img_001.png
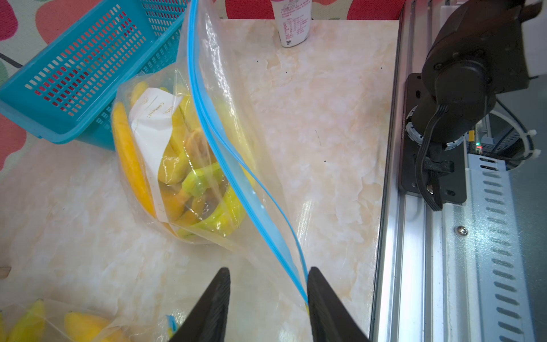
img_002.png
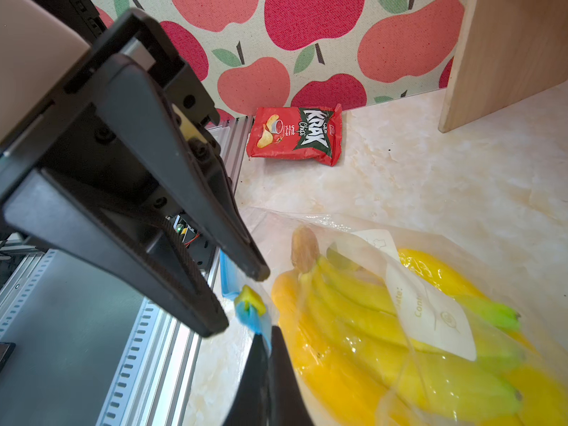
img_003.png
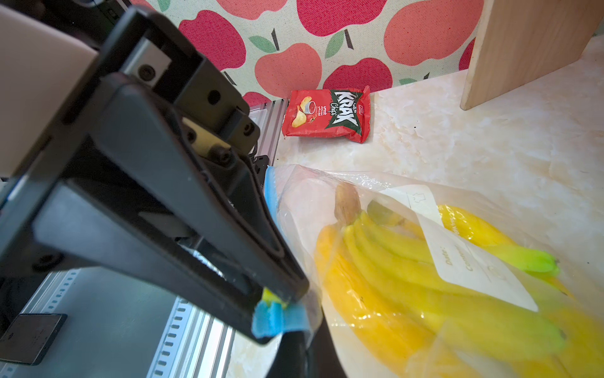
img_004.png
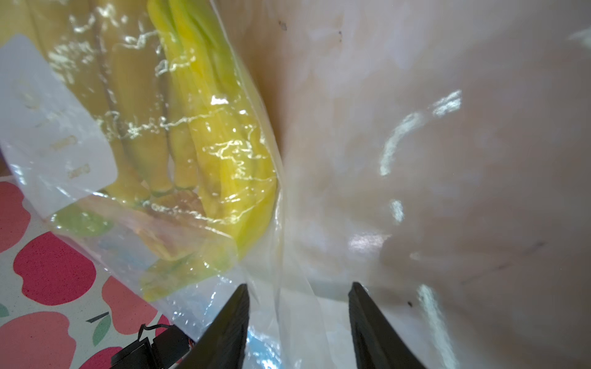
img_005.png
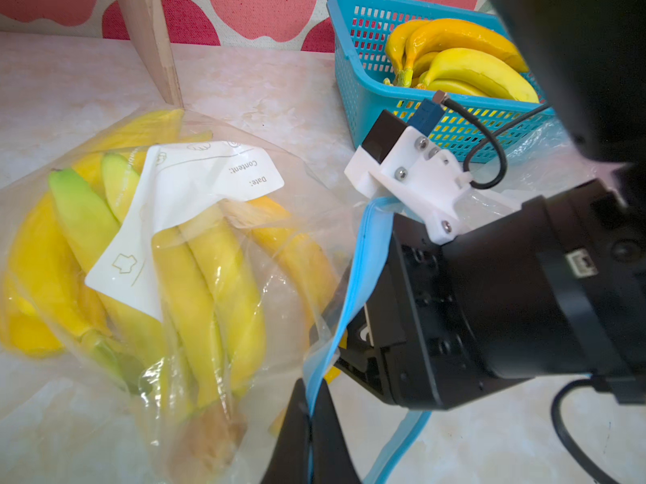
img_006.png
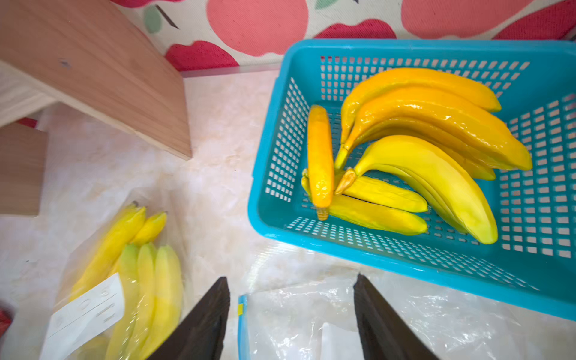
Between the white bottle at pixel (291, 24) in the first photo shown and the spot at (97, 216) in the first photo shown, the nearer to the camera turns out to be the spot at (97, 216) in the first photo shown.
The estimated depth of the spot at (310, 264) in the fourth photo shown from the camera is 13.6 centimetres.
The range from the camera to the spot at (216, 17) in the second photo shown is 46.7 centimetres.
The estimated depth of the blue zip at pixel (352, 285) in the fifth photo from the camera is 9.6 centimetres.
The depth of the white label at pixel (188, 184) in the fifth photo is 16.9 centimetres.
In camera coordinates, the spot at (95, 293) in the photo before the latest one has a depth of 15.4 centimetres.
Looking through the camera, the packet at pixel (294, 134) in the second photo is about 48.9 centimetres away.
